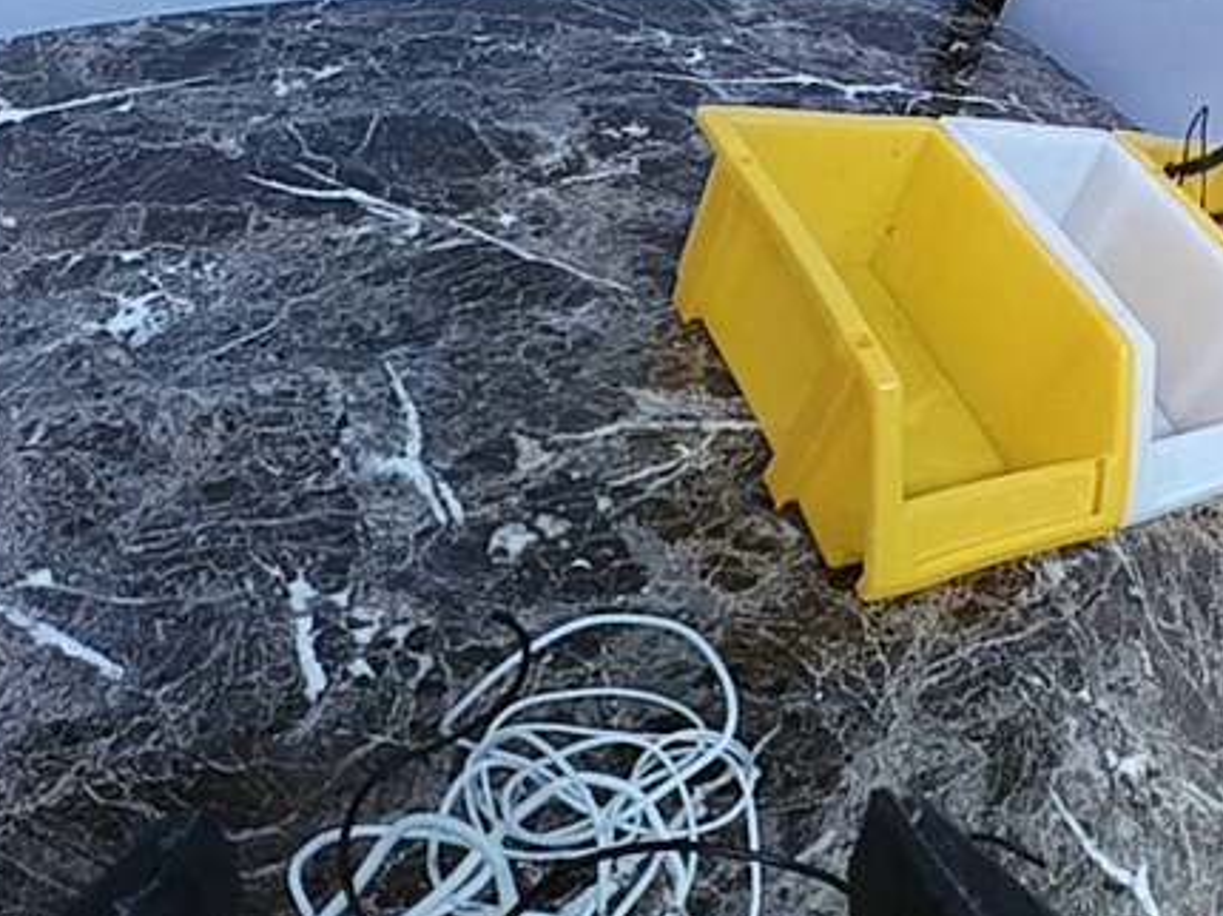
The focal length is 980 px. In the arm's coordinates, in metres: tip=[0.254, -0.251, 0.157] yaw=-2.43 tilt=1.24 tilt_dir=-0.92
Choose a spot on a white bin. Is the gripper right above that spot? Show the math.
White bin: at (1210, 337)
Where the gripper would land: below the image
Gap right in the image ≈ 0.321 m
Gap up in the image ≈ 0.236 m
Image right, in the arm's axes = (cos(yaw), sin(yaw)) = (cos(-2.43), sin(-2.43)) = (-0.757, -0.653)
Image up, in the arm's axes = (-sin(yaw), cos(yaw)) = (0.653, -0.757)
Move = gap right × image right + gap up × image up = 0.321 × (-0.757, -0.653) + 0.236 × (0.653, -0.757) = (-0.089, -0.388) m
Target = tip + move = (0.254, -0.251) + (-0.089, -0.388) = (0.165, -0.639) m
Distance to move = √((-0.089)² + (-0.388)²) = 0.398 m
Lined up (within 0.02 m)? 0.398 ≥ 0.02, so no
